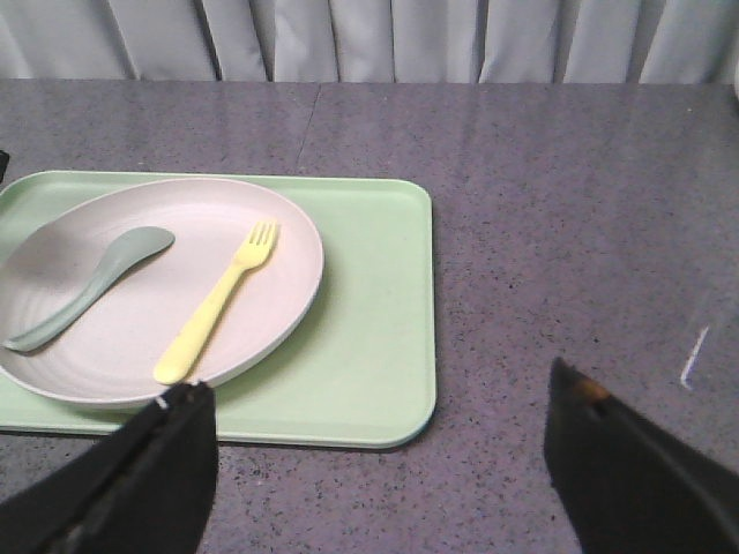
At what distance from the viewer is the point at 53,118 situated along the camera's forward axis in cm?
64.6

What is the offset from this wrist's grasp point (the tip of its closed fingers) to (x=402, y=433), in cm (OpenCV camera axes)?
(1.8, 6.3, 20.4)

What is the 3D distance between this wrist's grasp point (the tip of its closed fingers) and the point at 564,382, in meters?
0.037

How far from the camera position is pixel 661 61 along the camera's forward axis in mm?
662

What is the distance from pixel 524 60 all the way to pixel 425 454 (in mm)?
513

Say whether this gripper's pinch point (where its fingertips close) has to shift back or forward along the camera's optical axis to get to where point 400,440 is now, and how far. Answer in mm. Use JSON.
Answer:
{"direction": "forward", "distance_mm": 200}

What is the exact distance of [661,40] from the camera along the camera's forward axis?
0.646m

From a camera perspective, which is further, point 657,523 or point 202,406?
point 202,406

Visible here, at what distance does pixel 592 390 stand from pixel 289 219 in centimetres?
37.0

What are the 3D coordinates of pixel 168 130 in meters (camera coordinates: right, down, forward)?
(-0.215, -0.144, 0.620)

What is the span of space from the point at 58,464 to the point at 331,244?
237 millimetres

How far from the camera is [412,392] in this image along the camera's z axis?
1.144 ft

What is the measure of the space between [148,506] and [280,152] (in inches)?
20.31

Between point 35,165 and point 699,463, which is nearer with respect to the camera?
point 699,463

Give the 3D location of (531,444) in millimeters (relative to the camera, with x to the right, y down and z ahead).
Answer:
(94, 102, 323)

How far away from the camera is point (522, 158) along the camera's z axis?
55.6 centimetres

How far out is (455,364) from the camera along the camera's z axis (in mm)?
367

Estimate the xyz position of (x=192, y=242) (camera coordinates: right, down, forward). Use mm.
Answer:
(-140, -17, 458)

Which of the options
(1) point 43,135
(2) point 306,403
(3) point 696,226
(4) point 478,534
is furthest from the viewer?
(1) point 43,135

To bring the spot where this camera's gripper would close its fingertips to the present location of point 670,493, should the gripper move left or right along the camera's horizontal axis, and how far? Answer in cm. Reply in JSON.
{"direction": "right", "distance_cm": 3.5}

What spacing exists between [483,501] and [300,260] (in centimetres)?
21.6

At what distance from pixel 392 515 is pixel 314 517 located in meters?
0.040

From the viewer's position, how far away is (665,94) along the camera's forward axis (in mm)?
652

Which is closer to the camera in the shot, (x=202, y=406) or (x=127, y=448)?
(x=127, y=448)

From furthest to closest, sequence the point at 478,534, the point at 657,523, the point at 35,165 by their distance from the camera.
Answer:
1. the point at 35,165
2. the point at 478,534
3. the point at 657,523

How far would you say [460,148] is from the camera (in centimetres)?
57.4

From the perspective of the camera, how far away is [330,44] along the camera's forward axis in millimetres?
694
